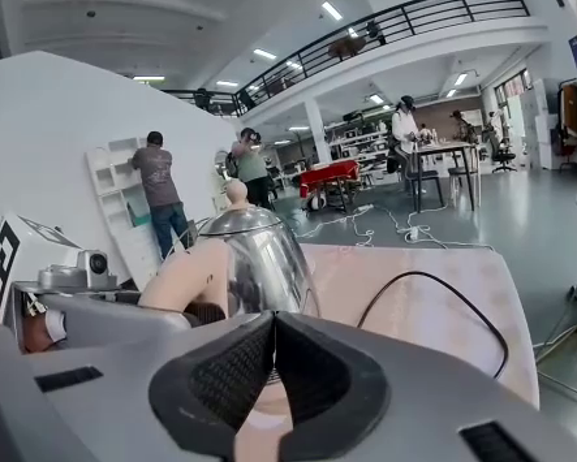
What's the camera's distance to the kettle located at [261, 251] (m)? 0.17
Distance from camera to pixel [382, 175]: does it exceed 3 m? Yes.
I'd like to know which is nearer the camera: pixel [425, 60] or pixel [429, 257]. pixel [429, 257]
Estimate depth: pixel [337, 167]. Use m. 2.80
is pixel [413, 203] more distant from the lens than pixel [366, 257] Yes.
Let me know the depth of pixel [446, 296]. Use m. 0.28
